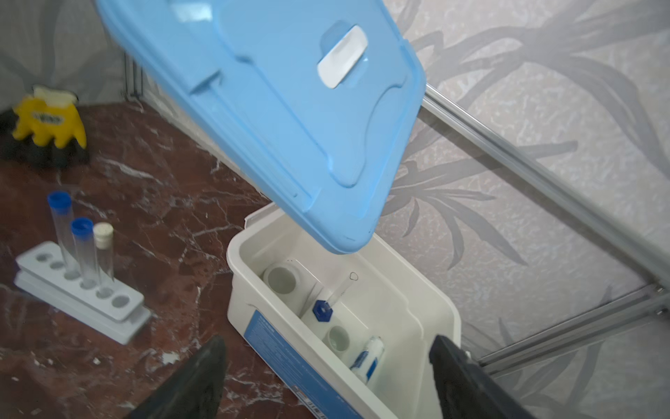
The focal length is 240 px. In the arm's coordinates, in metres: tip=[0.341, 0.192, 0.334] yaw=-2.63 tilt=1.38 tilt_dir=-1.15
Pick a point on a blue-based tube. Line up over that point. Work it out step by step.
Blue-based tube: pixel (59, 199)
Spot straight below the gripper: below the picture
Error right in the picture ≈ -0.226 m
Error up in the picture ≈ 0.153 m
Picture right, in the arm's axes = (cos(yaw), sin(yaw)) = (cos(-2.63), sin(-2.63)) = (-0.872, -0.490)
Picture up, in the arm's axes = (-sin(yaw), cos(yaw)) = (0.490, -0.872)
Move = error right × picture right + error up × picture up = -0.226 × (-0.872, -0.490) + 0.153 × (0.490, -0.872) = (0.272, -0.023) m
Goal = tip + move = (0.341, 0.192) + (0.272, -0.023) = (0.613, 0.169) m
Length of the move = √(0.272² + (-0.023)²) = 0.273 m
Lined up already (within 0.02 m)? 0.273 ≥ 0.02, so no
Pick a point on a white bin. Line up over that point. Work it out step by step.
White bin: pixel (392, 306)
Spot straight below the gripper: below the picture
Error right in the picture ≈ 0.250 m
Error up in the picture ≈ 0.204 m
Picture right, in the arm's axes = (cos(yaw), sin(yaw)) = (cos(-2.63), sin(-2.63)) = (-0.872, -0.490)
Picture up, in the arm's axes = (-sin(yaw), cos(yaw)) = (0.490, -0.872)
Move = error right × picture right + error up × picture up = 0.250 × (-0.872, -0.490) + 0.204 × (0.490, -0.872) = (-0.118, -0.300) m
Goal = tip + move = (0.341, 0.192) + (-0.118, -0.300) = (0.223, -0.108) m
Length of the move = √((-0.118)² + (-0.300)²) = 0.322 m
Lined up already (within 0.02 m)? 0.322 ≥ 0.02, so no
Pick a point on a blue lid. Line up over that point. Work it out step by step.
Blue lid: pixel (82, 224)
Spot straight below the gripper: below the picture
Error right in the picture ≈ -0.196 m
Error up in the picture ≈ 0.137 m
Picture right, in the arm's axes = (cos(yaw), sin(yaw)) = (cos(-2.63), sin(-2.63)) = (-0.872, -0.490)
Picture up, in the arm's axes = (-sin(yaw), cos(yaw)) = (0.490, -0.872)
Move = error right × picture right + error up × picture up = -0.196 × (-0.872, -0.490) + 0.137 × (0.490, -0.872) = (0.238, -0.023) m
Goal = tip + move = (0.341, 0.192) + (0.238, -0.023) = (0.579, 0.169) m
Length of the move = √(0.238² + (-0.023)²) = 0.239 m
Lined up already (within 0.02 m)? 0.239 ≥ 0.02, so no
